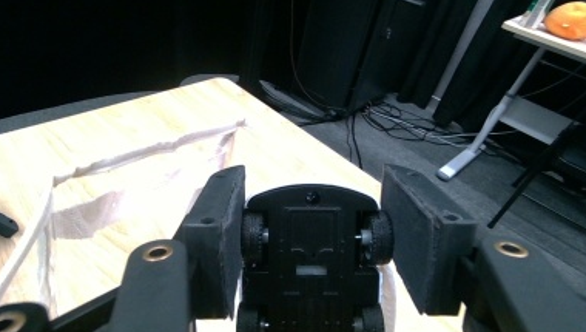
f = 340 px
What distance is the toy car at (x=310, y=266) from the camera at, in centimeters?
9.4 centimeters
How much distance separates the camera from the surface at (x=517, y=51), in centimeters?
170.3 centimeters
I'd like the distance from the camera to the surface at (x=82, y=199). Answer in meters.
0.416 meters
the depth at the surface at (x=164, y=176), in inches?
11.5 inches
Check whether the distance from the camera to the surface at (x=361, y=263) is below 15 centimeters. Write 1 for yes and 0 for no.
1
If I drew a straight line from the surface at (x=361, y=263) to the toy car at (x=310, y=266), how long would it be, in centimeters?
1.5 centimeters
